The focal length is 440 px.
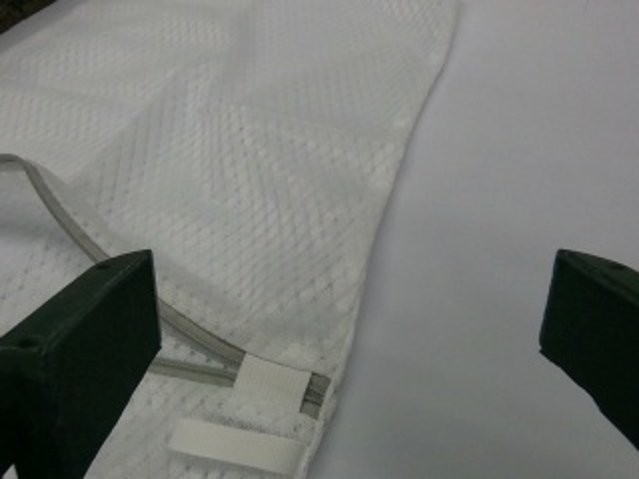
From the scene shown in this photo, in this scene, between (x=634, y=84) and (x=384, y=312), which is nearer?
(x=384, y=312)

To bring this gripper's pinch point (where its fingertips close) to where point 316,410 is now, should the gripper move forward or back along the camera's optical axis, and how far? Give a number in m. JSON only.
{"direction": "forward", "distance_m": 0.028}

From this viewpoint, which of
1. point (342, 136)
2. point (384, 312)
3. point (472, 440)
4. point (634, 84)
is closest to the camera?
point (472, 440)

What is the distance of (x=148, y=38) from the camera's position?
293mm

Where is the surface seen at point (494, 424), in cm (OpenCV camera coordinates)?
(5.6, 5.9, 13.9)

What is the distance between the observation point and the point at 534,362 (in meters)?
0.152

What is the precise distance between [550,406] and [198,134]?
19.9 centimetres

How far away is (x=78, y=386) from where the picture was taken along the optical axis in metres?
0.064

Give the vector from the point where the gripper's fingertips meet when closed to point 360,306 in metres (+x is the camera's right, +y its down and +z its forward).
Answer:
(0.009, 0.019, 0.054)

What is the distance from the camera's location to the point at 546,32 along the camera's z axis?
0.287 m

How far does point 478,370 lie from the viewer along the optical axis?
151 millimetres

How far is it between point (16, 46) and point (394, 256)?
29.8cm

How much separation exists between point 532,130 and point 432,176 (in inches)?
2.57

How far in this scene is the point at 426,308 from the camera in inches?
6.53

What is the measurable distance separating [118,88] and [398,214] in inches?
7.36

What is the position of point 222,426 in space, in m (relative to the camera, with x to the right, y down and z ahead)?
(-0.030, 0.059, 0.136)

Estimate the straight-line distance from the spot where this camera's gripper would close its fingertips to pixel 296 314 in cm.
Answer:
5.6

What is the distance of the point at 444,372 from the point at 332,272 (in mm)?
55

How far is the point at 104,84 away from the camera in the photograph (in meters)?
0.262

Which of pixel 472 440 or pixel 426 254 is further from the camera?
pixel 426 254

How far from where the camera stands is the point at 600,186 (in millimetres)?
202

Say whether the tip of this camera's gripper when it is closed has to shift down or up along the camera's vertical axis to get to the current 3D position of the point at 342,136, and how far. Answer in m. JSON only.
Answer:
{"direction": "up", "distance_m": 0.060}

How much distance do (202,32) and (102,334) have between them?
0.915ft

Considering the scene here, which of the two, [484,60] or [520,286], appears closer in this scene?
[520,286]

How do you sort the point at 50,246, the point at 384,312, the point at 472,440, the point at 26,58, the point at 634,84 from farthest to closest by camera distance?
the point at 26,58 → the point at 634,84 → the point at 50,246 → the point at 384,312 → the point at 472,440

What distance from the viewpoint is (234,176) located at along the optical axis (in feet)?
0.692

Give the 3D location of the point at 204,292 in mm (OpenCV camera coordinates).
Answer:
(-45, 21, 168)
